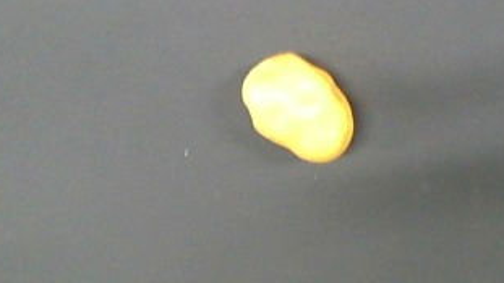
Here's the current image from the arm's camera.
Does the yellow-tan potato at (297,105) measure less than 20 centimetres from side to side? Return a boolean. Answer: True
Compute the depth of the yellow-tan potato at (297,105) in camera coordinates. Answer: The yellow-tan potato at (297,105) sits 46.5 centimetres from the camera.
